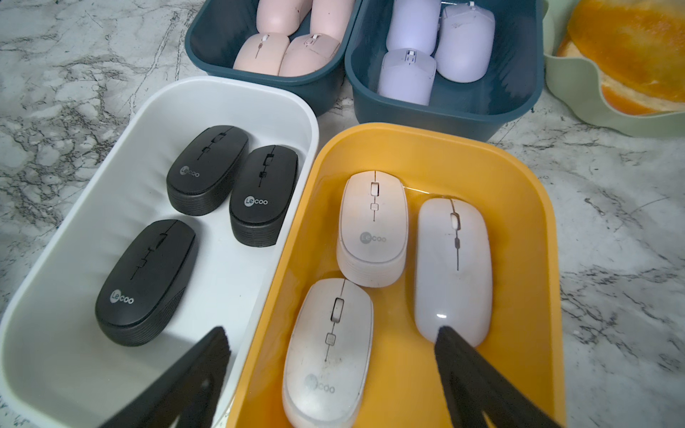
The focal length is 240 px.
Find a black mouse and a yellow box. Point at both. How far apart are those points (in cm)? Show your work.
Black mouse: pixel (141, 293), depth: about 18.8 cm
Yellow box: pixel (439, 164), depth: about 20.1 cm
Difference across the image: about 25.8 cm
Depth difference = 20.1 - 18.8 = 1.3 cm
Straight-line distance = sqrt(difference across the image^2 + depth difference^2) = sqrt(25.8^2 + 1.3^2) = 25.8 cm
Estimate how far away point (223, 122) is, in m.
0.257
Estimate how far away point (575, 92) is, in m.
0.226
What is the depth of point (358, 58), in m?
0.239
